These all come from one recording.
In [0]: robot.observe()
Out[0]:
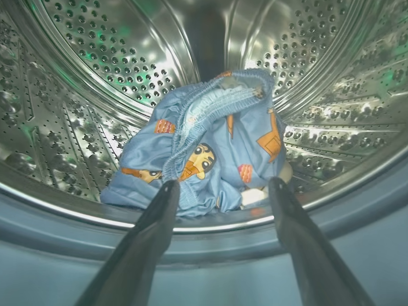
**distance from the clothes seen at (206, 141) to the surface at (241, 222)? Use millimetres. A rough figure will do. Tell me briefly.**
74 mm

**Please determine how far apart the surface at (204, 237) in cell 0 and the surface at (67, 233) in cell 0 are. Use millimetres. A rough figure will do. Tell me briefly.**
Estimated: 88 mm.

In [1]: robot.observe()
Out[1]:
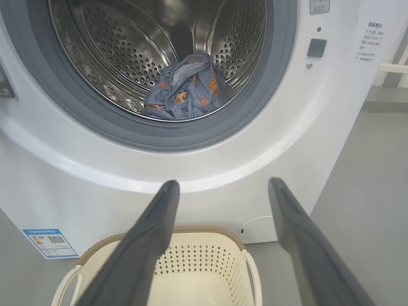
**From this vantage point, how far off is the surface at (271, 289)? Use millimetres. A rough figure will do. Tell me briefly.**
About 472 mm.

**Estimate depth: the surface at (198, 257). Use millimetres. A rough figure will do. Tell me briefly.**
Somewhere near 475 mm.

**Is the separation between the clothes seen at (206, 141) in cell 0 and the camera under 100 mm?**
no

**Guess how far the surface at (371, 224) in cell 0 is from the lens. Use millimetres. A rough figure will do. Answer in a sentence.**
The depth is 117 mm.

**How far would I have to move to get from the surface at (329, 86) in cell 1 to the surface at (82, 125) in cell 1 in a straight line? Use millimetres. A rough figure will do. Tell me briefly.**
Best guess: 345 mm.

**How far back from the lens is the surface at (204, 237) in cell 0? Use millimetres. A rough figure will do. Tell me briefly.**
Estimated at 169 mm.

